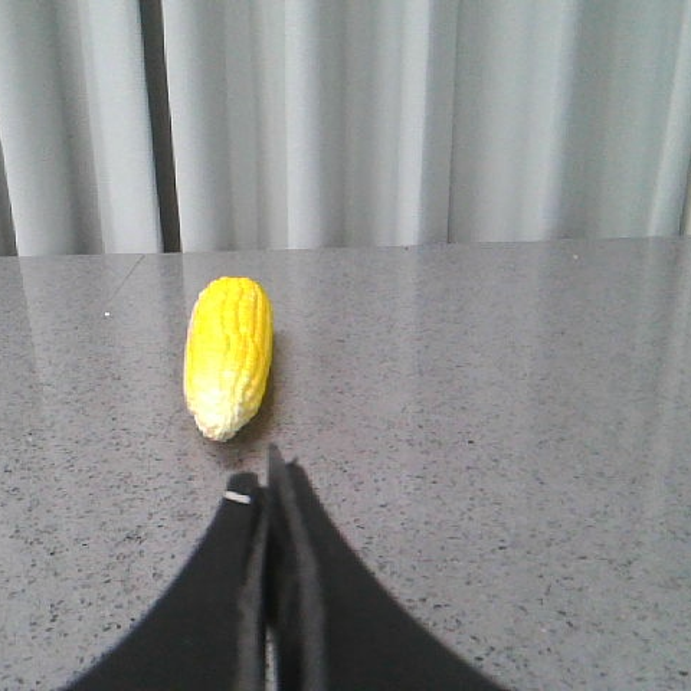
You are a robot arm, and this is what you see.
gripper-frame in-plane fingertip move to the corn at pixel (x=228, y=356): left 0.02 meters and down 0.07 meters
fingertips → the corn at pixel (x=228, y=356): 0.25 meters
